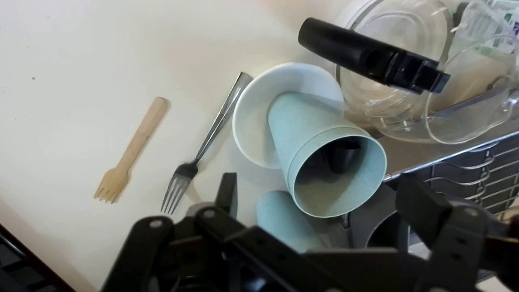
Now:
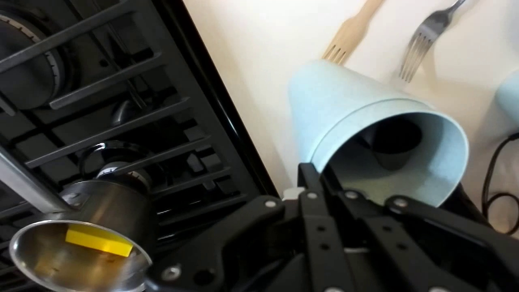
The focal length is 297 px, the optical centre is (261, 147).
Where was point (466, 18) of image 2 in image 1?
[210, 165]
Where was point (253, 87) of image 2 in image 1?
[32, 222]
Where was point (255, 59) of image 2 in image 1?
[27, 202]
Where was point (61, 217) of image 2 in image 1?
out of view
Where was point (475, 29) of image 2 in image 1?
[220, 171]
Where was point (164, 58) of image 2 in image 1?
out of view
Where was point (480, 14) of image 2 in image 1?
[220, 162]
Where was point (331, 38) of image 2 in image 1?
[99, 183]
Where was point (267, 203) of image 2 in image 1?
on the gripper
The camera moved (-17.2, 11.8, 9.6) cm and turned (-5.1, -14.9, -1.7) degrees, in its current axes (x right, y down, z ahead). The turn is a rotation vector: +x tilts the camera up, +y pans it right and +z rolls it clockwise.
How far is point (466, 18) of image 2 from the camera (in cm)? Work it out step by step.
Same point in image 1: (210, 165)
Lens distortion: small
Corrected for the turn = (210, 165) rotated by (5.1, 14.9, 1.7) degrees = (288, 138)
Parallax in x = 288 - 466 = -178 px
Pixels from centre = 288 - 261 = 27 px
Depth = (focal length * move right - pixels from centre * move ahead) / parallax = (297 * (-17.2) - 27 * 9.6) / (-178) = (-5108.4 - 259.2) / (-178) = -5367.6 / (-178) = 30.2 cm
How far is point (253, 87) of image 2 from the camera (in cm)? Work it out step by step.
Same point in image 1: (32, 222)
Lens distortion: small
Corrected for the turn = (32, 222) rotated by (5.1, 14.9, 1.7) degrees = (138, 181)
Parallax in x = 138 - 253 = -115 px
Pixels from centre = 138 - 261 = -123 px
Depth = (focal length * move right - pixels from centre * move ahead) / parallax = (297 * (-17.2) - (-123) * 9.6) / (-115) = (-5108.4 - (-1180.8)) / (-115) = -3927.6 / (-115) = 34.2 cm
